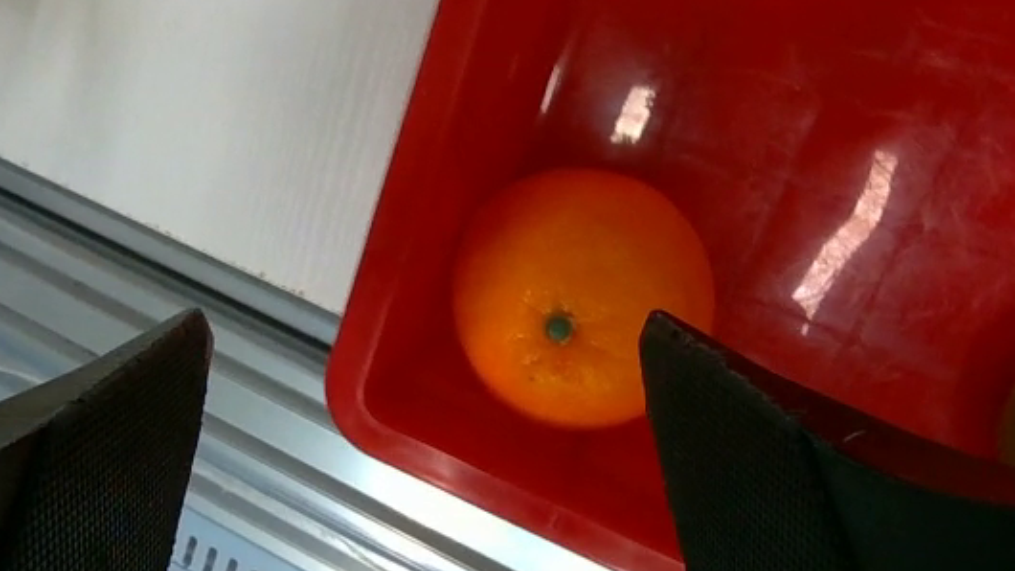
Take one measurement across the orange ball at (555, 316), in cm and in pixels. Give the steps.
Real size ≈ 7.8 cm
Endpoints: (495, 393), (655, 192)
Size in pixels = √((655 − 495)² + (393 − 192)²) = 257 px
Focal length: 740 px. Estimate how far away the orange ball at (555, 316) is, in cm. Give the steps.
Depth = focal length × real size ÷ size in pixels = 740 × 7.8 ÷ 257 = 22.5 cm
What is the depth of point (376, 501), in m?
0.319
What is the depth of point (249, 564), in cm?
34.3
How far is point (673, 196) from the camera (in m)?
0.250
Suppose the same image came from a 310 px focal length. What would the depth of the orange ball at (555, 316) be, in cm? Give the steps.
Depth = focal length × real size ÷ size in pixels = 310 × 7.8 ÷ 257 = 9.4 cm
